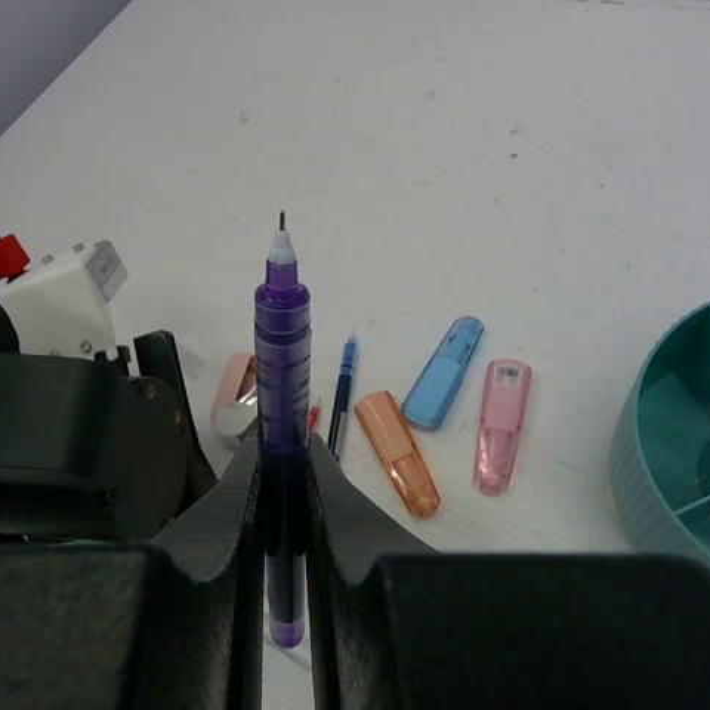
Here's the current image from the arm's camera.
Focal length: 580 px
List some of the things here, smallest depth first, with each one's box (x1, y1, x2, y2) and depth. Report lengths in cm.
- pink marker: [473, 359, 532, 496]; 36.1 cm
- blue marker: [402, 317, 484, 430]; 36.9 cm
- orange marker: [355, 390, 441, 518]; 37.5 cm
- dark blue pen: [327, 333, 356, 462]; 39.4 cm

